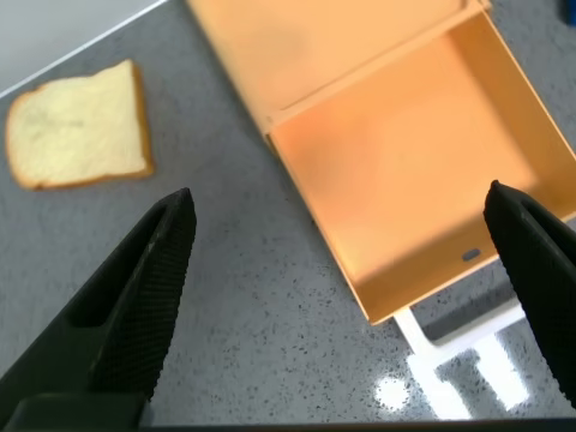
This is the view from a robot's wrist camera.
Does the pale bread slice measure less than 0.063 m from side to side?
=> No
Which lies at the greater depth: the handle or the drawer?
=> drawer
How far does the camera sit from the pale bread slice? Give it in m. Just the number.
=> 0.362
